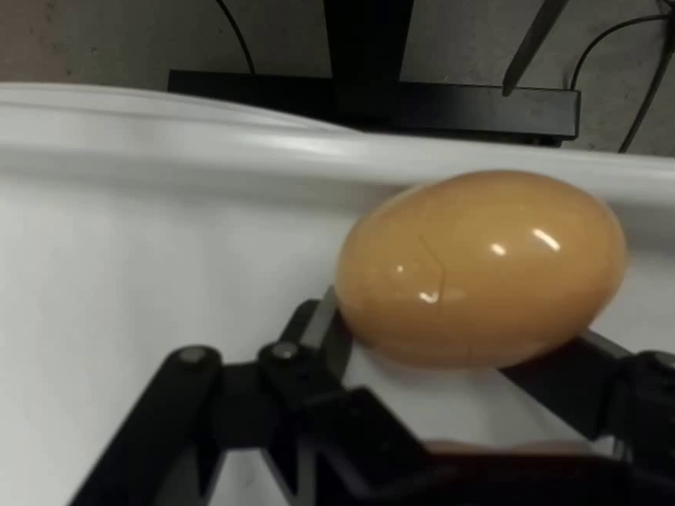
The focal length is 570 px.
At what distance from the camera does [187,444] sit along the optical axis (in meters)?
0.09

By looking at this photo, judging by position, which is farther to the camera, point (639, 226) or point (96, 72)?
point (96, 72)

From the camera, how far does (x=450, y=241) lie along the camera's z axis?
0.12 m

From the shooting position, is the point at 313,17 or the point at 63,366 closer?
the point at 63,366

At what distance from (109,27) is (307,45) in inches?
14.42

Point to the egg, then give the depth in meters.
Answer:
[481, 272], 0.121 meters

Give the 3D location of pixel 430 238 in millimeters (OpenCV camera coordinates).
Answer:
(20, -3, 126)

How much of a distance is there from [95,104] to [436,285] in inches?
5.49

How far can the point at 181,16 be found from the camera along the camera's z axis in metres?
1.01

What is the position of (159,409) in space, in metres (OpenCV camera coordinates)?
(-0.032, 0.028, 0.101)

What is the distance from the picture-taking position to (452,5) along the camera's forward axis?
0.98 meters

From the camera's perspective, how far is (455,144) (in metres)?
0.16

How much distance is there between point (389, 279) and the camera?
0.13 meters

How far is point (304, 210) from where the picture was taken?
0.18 m

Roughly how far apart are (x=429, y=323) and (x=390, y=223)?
0.03 meters

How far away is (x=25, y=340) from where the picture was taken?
0.19 meters

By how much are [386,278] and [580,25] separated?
3.294 feet

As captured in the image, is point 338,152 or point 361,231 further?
point 338,152
